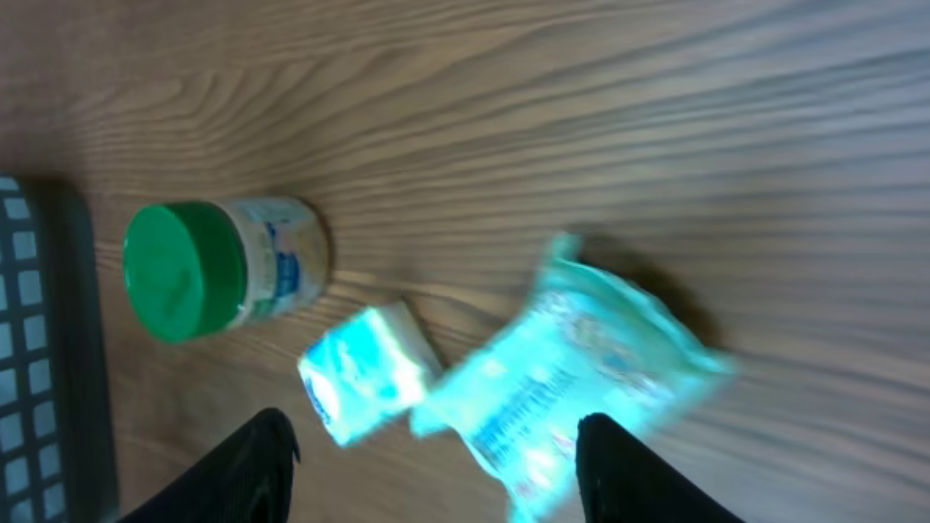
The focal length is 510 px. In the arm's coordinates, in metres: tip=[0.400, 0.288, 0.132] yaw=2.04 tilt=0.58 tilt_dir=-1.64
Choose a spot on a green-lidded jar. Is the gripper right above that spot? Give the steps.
Green-lidded jar: at (225, 259)
Going straight down, the gripper lands at: (601, 302)
Offset right in the image ≈ -0.158 m
Offset up in the image ≈ 0.011 m
Image right, in the arm's axes = (cos(yaw), sin(yaw)) = (cos(2.04), sin(2.04)) = (-0.452, 0.892)
Image up, in the arm's axes = (-sin(yaw), cos(yaw)) = (-0.892, -0.452)
Move = offset right × image right + offset up × image up = -0.158 × (-0.452, 0.892) + 0.011 × (-0.892, -0.452) = (0.062, -0.146) m
Goal = tip + move = (0.400, 0.288) + (0.062, -0.146) = (0.462, 0.142) m
Distance to move = √(0.062² + (-0.146)²) = 0.159 m
Lined up (within 0.02 m)? 0.159 ≥ 0.02, so no
